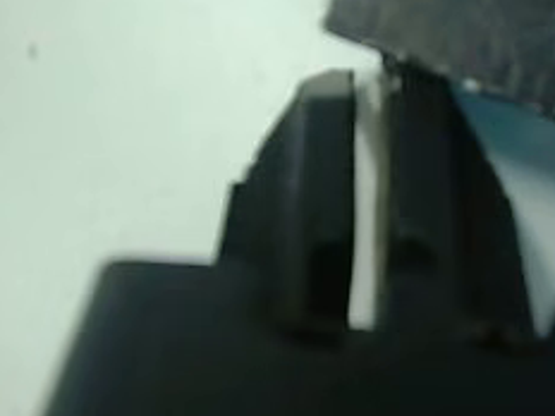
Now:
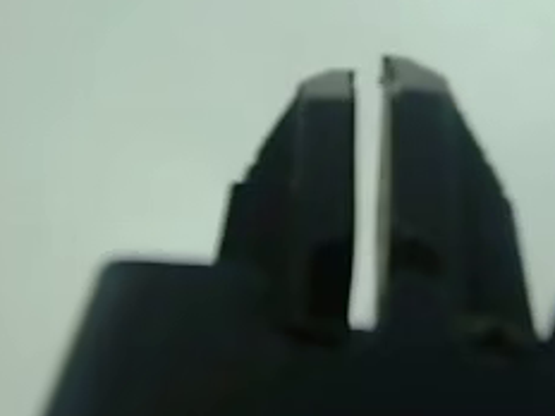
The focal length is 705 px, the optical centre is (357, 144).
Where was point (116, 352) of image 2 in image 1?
on the gripper
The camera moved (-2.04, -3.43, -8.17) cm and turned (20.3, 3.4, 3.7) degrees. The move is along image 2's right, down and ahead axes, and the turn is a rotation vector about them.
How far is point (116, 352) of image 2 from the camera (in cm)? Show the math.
Same point in image 1: it moves with the camera, so can't triangulate
Depth ≈ 5.0 cm
